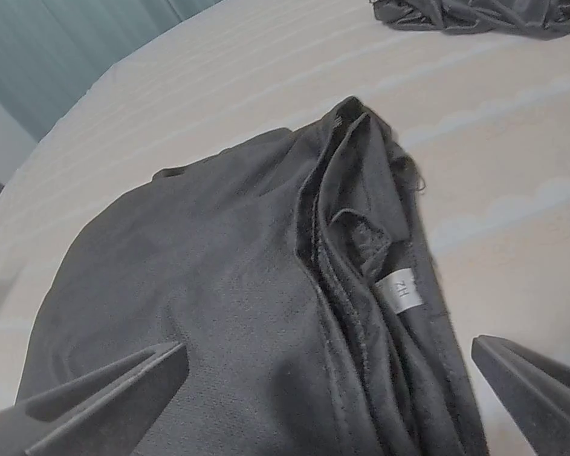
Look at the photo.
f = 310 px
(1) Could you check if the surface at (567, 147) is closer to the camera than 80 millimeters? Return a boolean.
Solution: false
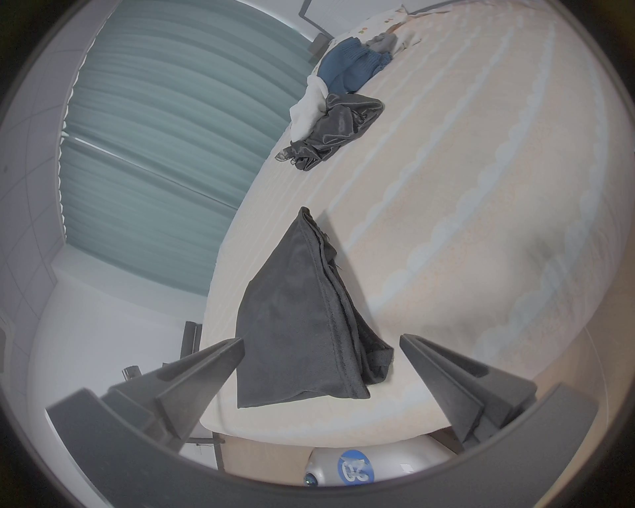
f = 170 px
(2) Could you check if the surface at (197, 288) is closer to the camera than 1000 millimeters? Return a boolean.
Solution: false
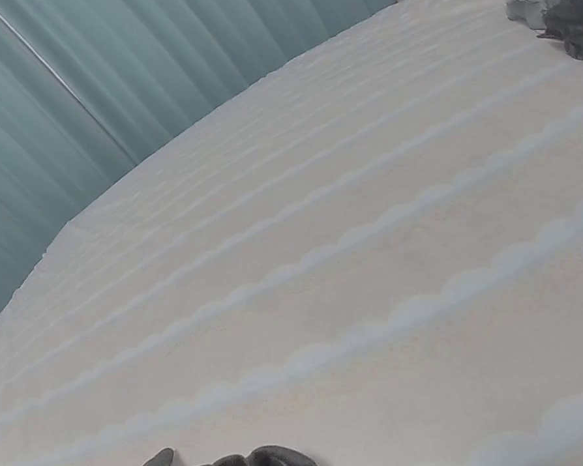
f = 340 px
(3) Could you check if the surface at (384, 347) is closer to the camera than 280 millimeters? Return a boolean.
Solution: true
